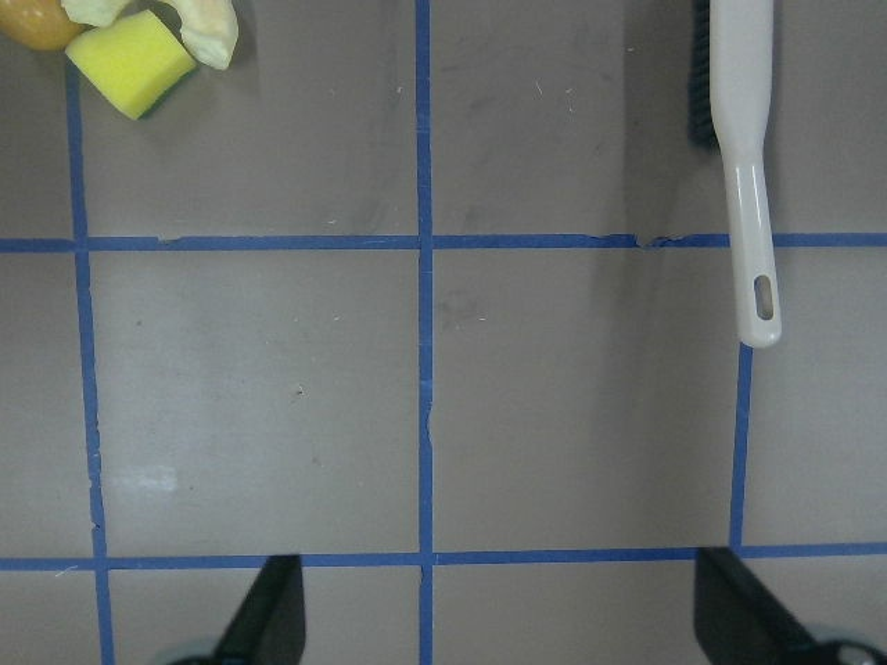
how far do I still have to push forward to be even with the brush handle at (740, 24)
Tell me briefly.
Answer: Roughly 0.27 meters.
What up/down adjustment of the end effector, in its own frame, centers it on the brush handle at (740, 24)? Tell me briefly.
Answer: Approximately 0.23 meters up.
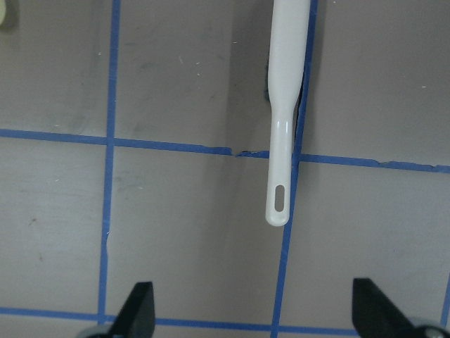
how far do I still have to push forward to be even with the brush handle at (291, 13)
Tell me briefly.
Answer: Roughly 0.21 meters.
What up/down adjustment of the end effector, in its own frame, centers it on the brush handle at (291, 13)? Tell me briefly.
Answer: Approximately 0.20 meters up.
